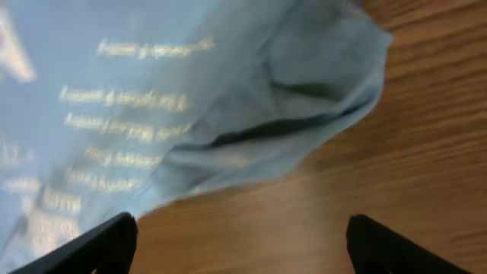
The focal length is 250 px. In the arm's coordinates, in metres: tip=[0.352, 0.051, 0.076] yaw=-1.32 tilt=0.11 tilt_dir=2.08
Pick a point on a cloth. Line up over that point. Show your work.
Cloth: at (173, 97)
Spot straight below the gripper: (254, 132)
Gap right in the image ≈ -0.055 m
Gap up in the image ≈ 0.022 m
Image right, in the arm's axes = (cos(yaw), sin(yaw)) = (cos(-1.32), sin(-1.32)) = (0.248, -0.969)
Image up, in the arm's axes = (-sin(yaw), cos(yaw)) = (0.969, 0.248)
Move = gap right × image right + gap up × image up = -0.055 × (0.248, -0.969) + 0.022 × (0.969, 0.248) = (0.008, 0.059) m
Goal = tip + move = (0.352, 0.051) + (0.008, 0.059) = (0.360, 0.110) m
Distance to move = √(0.008² + 0.059²) = 0.060 m
Lined up already (within 0.02 m)? 0.060 ≥ 0.02, so no
